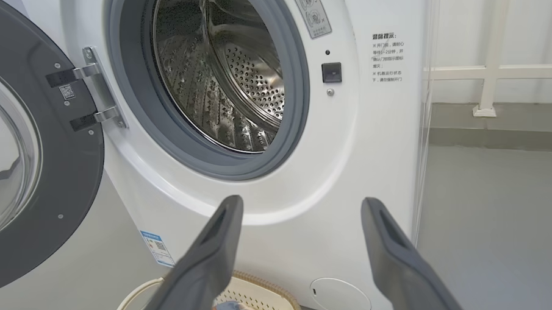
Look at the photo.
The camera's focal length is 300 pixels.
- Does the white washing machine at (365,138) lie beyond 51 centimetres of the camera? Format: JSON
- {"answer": false}
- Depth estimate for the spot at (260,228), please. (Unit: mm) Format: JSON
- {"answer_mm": 483}
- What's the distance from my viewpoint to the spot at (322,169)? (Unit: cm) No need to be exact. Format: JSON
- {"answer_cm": 39}
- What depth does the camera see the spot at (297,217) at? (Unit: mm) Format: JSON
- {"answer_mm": 430}
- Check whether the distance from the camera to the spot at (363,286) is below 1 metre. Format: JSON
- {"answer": true}
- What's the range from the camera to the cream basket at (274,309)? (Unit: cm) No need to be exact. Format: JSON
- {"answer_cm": 48}
